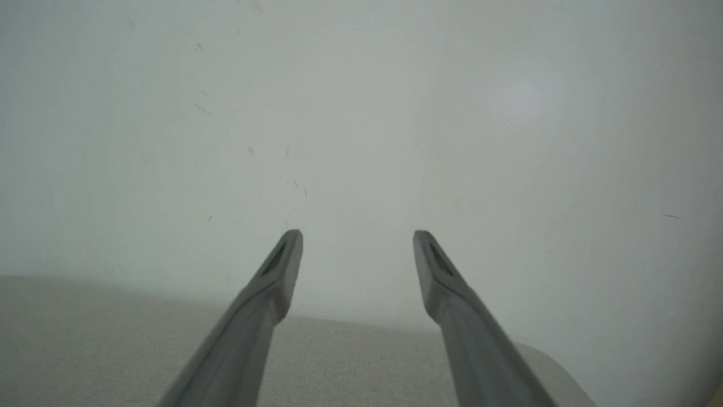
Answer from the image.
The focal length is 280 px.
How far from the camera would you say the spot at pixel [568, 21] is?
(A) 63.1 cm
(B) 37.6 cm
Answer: B
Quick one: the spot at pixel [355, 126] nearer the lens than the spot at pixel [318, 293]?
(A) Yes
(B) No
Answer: A
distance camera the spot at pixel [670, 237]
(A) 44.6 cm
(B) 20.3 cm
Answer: A
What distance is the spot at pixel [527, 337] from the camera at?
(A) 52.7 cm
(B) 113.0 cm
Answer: A
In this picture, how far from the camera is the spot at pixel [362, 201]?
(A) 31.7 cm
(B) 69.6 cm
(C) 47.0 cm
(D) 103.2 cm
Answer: C
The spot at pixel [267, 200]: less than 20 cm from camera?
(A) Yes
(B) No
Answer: B
